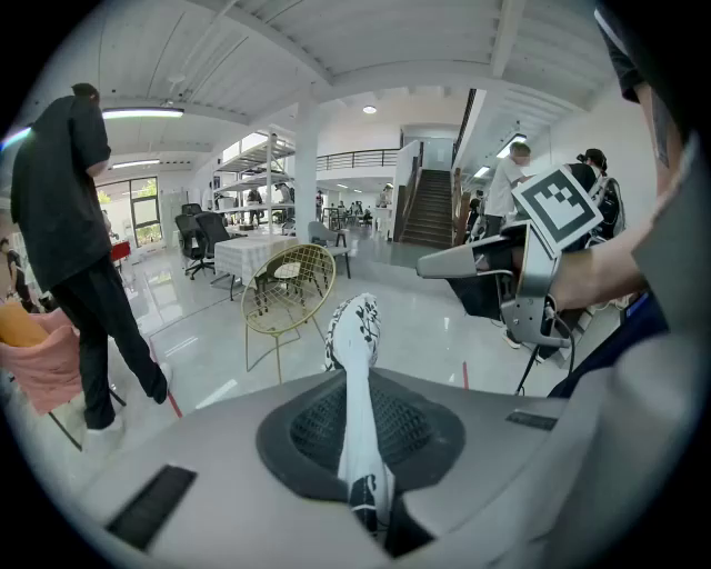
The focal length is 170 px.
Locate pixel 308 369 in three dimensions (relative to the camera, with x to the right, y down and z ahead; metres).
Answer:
(-0.288, 0.536, 0.952)

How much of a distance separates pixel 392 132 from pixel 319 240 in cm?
745.2

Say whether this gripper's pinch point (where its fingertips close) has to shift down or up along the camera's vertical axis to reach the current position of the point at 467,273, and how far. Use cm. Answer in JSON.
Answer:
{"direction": "up", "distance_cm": 6.4}

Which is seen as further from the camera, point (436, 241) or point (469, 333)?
point (436, 241)

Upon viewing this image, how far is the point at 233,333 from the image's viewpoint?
1.157 meters

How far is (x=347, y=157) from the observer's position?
6.632 meters

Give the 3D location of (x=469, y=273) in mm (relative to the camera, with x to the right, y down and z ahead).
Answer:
(126, -10, 164)

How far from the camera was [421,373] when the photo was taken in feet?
3.102

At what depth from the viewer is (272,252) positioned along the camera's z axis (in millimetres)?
1340

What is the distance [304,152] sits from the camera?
1900 mm

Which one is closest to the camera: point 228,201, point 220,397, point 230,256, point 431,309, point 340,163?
point 220,397

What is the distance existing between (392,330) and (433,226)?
135.13 inches

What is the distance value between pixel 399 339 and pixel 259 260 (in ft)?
4.179

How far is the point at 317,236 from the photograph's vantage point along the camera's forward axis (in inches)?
79.25

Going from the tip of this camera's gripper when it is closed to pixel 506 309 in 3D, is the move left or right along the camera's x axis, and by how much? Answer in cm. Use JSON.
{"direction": "right", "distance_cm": 15.8}

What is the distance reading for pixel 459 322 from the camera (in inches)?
57.10

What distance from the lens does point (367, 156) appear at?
6.399 metres

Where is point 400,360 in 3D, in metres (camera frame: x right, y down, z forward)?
(0.307, 0.524, 1.051)

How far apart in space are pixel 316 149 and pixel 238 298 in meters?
2.223

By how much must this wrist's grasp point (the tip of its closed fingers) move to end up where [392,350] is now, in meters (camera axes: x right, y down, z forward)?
(0.263, 0.431, 1.026)

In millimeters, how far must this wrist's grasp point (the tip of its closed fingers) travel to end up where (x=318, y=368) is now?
1011

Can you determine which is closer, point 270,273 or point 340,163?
point 270,273

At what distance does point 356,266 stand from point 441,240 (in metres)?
2.323

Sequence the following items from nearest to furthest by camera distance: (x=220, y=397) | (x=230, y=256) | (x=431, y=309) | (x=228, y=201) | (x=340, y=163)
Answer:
(x=220, y=397), (x=230, y=256), (x=431, y=309), (x=228, y=201), (x=340, y=163)

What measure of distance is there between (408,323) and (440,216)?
12.295 feet

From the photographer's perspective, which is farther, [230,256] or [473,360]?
[230,256]

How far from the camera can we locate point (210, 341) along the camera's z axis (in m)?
1.031
